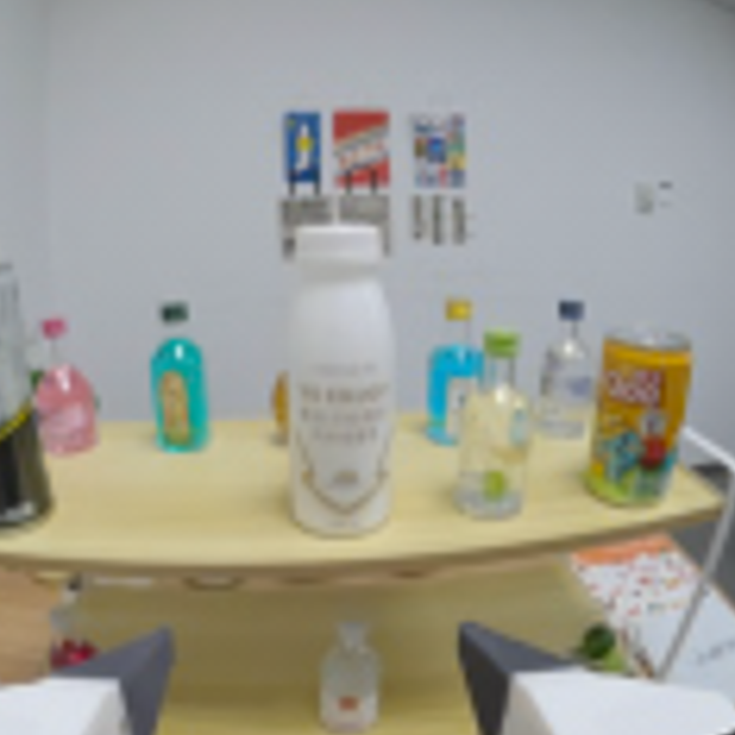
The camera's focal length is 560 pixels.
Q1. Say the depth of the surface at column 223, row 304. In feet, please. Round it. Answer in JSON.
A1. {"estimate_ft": 7}

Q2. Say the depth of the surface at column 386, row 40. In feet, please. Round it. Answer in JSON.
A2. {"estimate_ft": 6}

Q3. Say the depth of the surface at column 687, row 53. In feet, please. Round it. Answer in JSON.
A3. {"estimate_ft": 6}

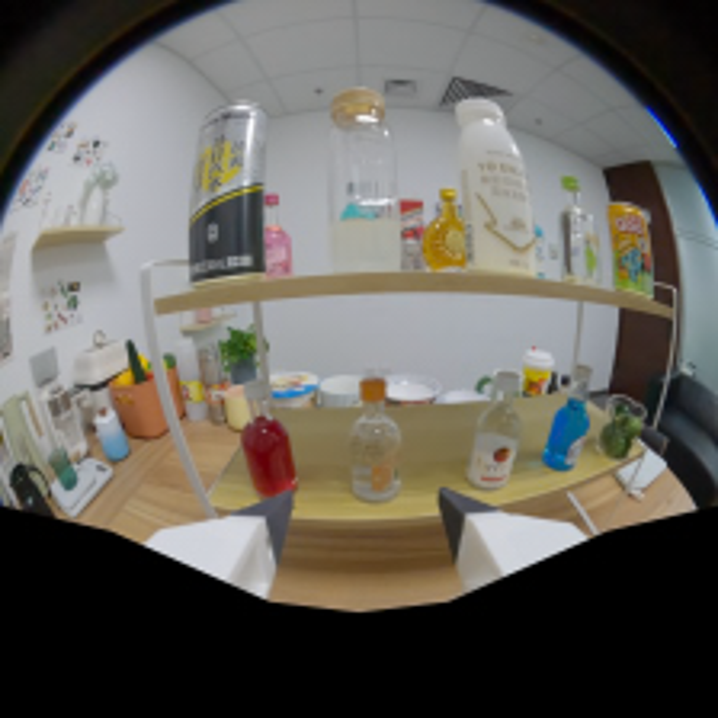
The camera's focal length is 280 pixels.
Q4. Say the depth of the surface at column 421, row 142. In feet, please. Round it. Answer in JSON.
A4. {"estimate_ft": 5}

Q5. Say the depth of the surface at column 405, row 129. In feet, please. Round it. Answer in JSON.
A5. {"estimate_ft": 5}

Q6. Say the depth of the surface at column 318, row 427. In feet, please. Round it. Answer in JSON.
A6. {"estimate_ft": 1}

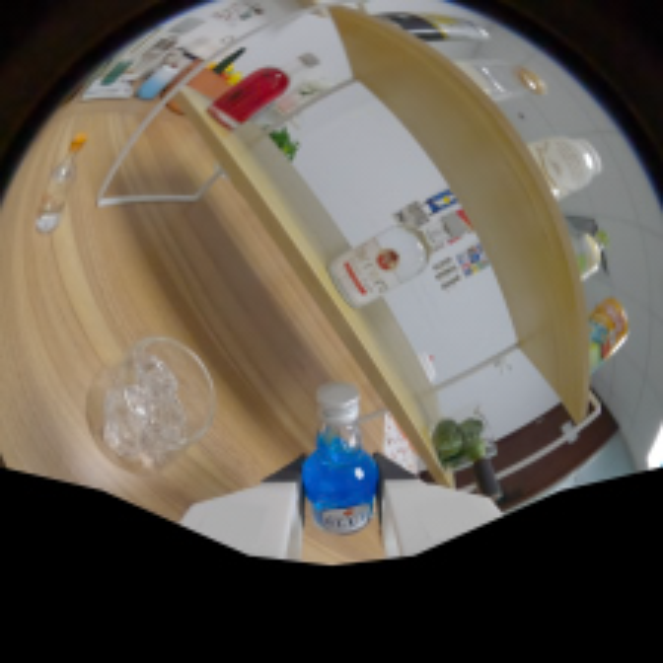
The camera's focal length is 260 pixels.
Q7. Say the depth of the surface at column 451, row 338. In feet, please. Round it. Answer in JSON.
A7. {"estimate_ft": 7}

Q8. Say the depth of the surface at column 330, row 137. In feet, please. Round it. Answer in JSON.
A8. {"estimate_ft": 5}

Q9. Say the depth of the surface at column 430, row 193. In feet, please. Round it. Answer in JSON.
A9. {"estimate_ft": 5}

